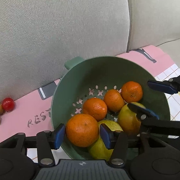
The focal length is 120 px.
Prompt: Distance from the pink mat at [17, 120] to the yellow-green fruit at [100, 149]? Round it. Tell me briefly.
Response: 17 centimetres

Prompt: distance from camera to the yellow-green fruit at [100, 149]? Round it. Tell me briefly.
Response: 14 centimetres or so.

Prompt: camera to the spot at pixel [137, 96] distance pls
Round it. Tell me briefly.
Response: About 21 centimetres from the camera.

Prompt: I'd like the distance from the camera to the spot at pixel [81, 82]. Round it. Tell me briefly.
Response: 22 centimetres, roughly.

